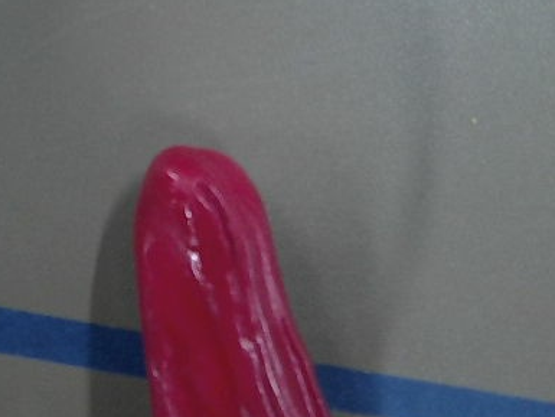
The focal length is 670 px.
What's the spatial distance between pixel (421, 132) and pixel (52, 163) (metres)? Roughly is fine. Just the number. 0.09
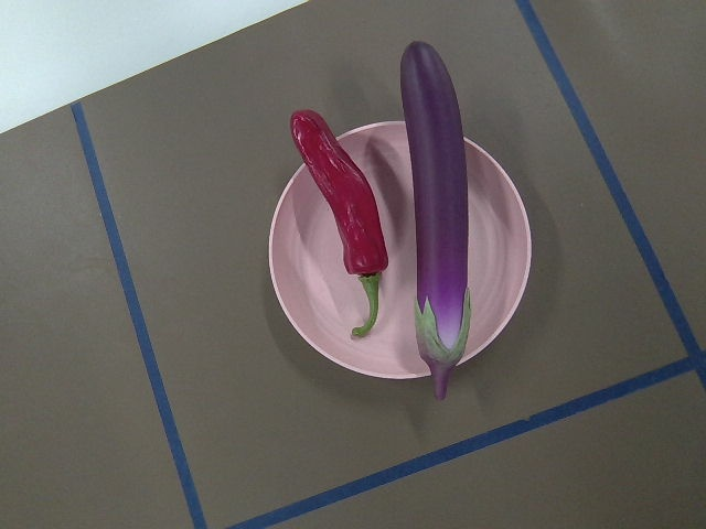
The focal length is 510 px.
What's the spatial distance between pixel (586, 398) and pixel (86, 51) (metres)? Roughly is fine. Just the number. 0.64
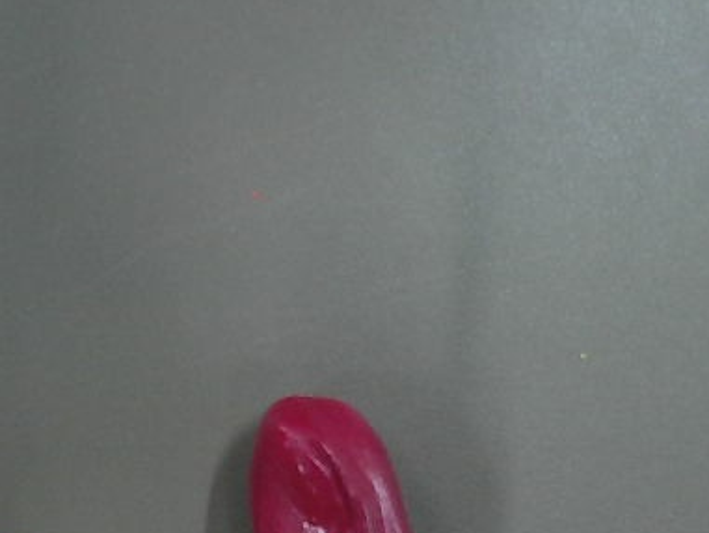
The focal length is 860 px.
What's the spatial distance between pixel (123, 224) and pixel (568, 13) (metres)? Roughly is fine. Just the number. 0.11
